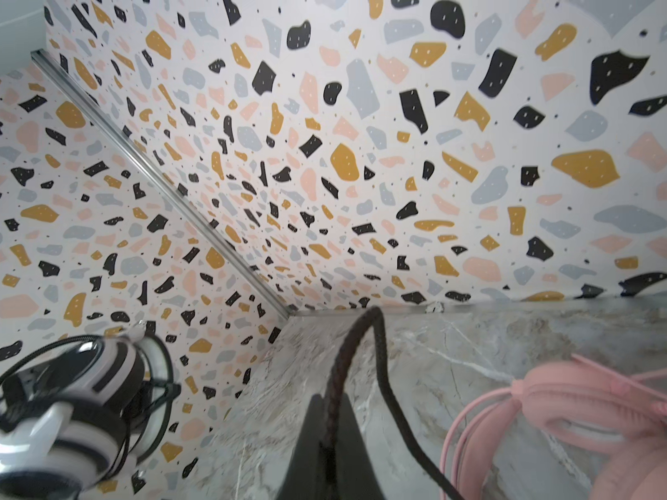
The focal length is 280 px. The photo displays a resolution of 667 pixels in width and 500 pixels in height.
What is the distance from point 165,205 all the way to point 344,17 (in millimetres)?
728

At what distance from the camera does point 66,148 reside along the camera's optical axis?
71.6cm

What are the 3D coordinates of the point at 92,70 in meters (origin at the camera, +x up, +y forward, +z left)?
(0.406, 0.662, 0.580)

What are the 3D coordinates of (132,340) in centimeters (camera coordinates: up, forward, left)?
(-11.3, 37.1, 26.8)

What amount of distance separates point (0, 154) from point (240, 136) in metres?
0.595

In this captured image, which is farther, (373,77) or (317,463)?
(373,77)

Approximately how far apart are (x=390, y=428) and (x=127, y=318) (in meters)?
0.713

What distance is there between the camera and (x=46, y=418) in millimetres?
246

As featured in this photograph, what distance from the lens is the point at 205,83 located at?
20.87 inches

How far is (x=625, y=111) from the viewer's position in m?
0.283

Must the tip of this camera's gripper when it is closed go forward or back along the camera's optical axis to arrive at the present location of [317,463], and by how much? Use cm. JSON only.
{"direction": "back", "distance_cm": 2.9}

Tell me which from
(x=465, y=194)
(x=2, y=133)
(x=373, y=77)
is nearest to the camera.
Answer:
(x=373, y=77)

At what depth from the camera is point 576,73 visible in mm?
283

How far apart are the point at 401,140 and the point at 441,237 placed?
0.577 feet

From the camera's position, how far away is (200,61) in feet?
1.656

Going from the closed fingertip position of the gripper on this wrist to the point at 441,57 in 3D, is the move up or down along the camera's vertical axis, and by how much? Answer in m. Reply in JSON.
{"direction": "up", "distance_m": 0.261}

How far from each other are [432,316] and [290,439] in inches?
14.53

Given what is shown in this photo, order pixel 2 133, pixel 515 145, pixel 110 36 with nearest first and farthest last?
pixel 515 145 → pixel 110 36 → pixel 2 133

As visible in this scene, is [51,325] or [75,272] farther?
[75,272]

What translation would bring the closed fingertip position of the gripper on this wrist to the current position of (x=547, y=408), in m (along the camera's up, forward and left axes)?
(-0.095, 0.184, -0.212)

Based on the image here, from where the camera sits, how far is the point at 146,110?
2.188 ft

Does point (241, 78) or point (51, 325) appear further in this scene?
point (51, 325)

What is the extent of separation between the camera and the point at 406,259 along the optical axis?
57.1 cm

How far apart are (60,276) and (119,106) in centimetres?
42.3

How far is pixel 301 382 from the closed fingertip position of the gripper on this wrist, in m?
0.636

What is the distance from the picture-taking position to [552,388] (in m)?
0.275

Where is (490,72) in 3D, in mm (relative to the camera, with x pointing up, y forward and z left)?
(187, 316, -175)
